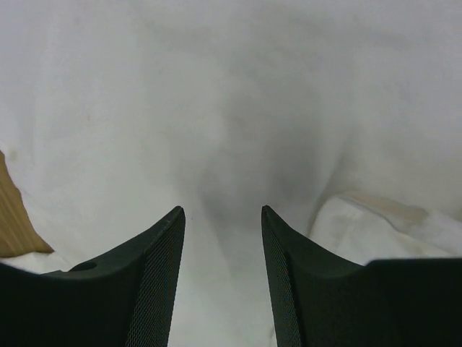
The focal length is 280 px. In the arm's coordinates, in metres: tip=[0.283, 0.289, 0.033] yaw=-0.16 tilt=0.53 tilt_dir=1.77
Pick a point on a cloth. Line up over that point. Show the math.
Cloth: pixel (221, 108)
Where the gripper would land: (227, 199)
Offset right in the picture ≈ -0.002 m
Offset up in the picture ≈ 0.051 m
Picture right, in the arm's axes = (cos(yaw), sin(yaw)) = (cos(-0.16), sin(-0.16)) = (0.987, -0.159)
Picture up, in the arm's axes = (-sin(yaw), cos(yaw)) = (0.159, 0.987)
Move = offset right × picture right + offset up × picture up = -0.002 × (0.987, -0.159) + 0.051 × (0.159, 0.987) = (0.006, 0.051) m
Target = tip + move = (0.283, 0.289) + (0.006, 0.051) = (0.289, 0.340) m
Distance to move = √(0.006² + 0.051²) = 0.051 m
Lined up to begin with (within 0.02 m)? 0.051 ≥ 0.02, so no
